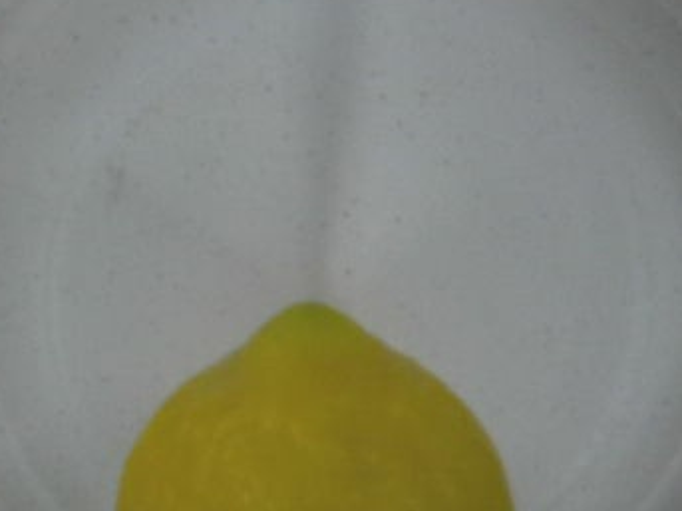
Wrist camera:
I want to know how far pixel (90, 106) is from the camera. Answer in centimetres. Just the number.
16.8
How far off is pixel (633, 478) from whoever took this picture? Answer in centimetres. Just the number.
19.0
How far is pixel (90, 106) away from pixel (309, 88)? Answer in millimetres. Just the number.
41
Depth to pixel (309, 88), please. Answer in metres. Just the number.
0.171
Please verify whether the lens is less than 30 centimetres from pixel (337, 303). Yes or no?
yes
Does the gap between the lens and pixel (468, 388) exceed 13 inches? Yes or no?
no
